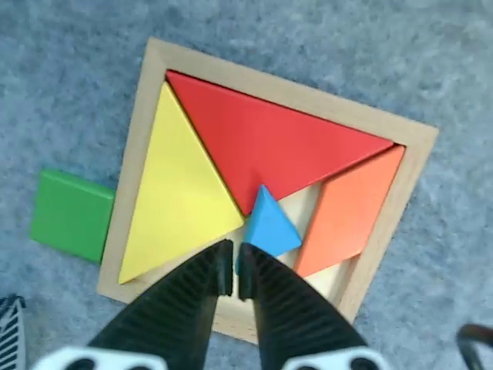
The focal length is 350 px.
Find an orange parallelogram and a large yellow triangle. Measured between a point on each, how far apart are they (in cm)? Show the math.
Orange parallelogram: pixel (351, 209), depth ≈ 14.4 cm
Large yellow triangle: pixel (173, 193), depth ≈ 14.8 cm
Offset across the image ≈ 7.5 cm
Depth offset = 14.8 − 14.4 = 0.4 cm
Distance = √(offset across the image² + depth offset²) = √(7.5² + 0.4²) = 7.5 cm
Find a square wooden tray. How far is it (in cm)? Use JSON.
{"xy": [293, 97], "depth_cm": 13.6}
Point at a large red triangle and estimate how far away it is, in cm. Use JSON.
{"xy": [270, 142], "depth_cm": 14.0}
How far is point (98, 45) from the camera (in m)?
0.144
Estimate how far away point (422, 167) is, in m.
0.139
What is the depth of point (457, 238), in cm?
15.3
